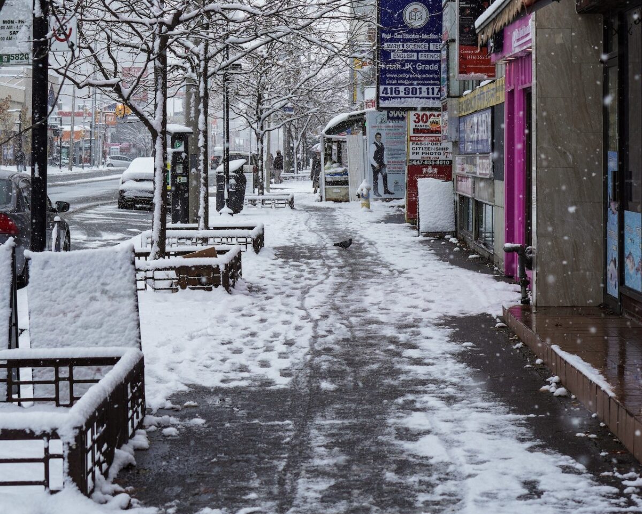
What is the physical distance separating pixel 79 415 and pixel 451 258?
12615mm

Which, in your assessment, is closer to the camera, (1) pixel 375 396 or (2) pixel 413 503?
(2) pixel 413 503

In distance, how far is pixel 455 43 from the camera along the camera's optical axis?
18984 mm

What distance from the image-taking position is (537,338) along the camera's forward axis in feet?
27.0

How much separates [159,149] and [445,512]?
8.95 m

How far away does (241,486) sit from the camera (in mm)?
4906

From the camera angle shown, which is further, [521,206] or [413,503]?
[521,206]

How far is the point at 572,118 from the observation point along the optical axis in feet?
32.9

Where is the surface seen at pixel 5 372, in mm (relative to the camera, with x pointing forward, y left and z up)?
(6211, 2109, -771)

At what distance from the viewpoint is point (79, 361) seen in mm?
5742

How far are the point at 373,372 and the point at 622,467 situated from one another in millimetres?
2854

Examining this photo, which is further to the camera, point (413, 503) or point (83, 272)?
point (83, 272)

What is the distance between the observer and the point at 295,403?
670cm

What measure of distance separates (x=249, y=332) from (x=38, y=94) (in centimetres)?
316

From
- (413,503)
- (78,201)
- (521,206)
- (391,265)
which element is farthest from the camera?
(78,201)

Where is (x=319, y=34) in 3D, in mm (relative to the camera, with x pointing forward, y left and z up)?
(14281, 29, 3427)

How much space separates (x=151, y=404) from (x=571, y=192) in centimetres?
556

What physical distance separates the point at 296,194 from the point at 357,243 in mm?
25537

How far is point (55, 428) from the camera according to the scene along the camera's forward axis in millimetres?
4309

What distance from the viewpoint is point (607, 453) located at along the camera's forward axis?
5375mm

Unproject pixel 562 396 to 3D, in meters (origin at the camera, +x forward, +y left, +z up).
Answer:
(6.77, -1.76, -1.02)

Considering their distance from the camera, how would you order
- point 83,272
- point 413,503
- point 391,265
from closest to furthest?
point 413,503 < point 83,272 < point 391,265

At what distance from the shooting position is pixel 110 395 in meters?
4.99
